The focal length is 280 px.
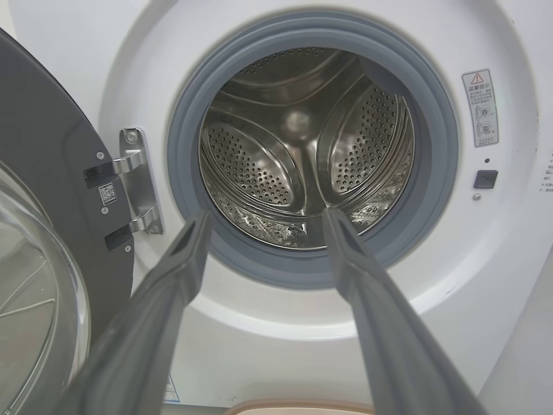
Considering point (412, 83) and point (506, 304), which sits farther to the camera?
point (506, 304)

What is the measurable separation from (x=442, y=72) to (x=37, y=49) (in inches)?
16.44

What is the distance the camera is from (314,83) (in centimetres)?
64.5

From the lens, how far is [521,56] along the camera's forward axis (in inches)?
10.20

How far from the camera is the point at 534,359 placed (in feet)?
2.084

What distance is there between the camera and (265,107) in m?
0.672

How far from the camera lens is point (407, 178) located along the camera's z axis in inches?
15.18

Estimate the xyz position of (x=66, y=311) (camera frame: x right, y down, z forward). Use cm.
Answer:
(-17.2, 8.5, 22.7)

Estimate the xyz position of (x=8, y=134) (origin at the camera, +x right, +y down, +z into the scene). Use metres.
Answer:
(-0.207, -0.057, 0.208)

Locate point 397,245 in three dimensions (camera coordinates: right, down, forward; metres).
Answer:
(0.159, 0.051, 0.379)

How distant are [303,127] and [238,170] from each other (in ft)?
0.669

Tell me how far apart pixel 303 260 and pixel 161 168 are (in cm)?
24.9

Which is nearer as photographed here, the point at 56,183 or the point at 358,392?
the point at 56,183

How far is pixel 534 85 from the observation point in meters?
0.267

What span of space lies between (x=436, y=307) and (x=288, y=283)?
20.8 cm

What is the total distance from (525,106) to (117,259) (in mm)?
469

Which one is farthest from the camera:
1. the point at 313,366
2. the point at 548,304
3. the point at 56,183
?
the point at 548,304

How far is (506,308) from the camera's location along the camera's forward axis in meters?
0.395

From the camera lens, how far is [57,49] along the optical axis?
275 mm

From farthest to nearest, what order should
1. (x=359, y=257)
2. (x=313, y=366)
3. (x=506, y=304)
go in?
(x=313, y=366) > (x=506, y=304) > (x=359, y=257)

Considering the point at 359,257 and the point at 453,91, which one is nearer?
the point at 359,257

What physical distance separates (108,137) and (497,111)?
43.3 centimetres

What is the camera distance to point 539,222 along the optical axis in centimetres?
33.1
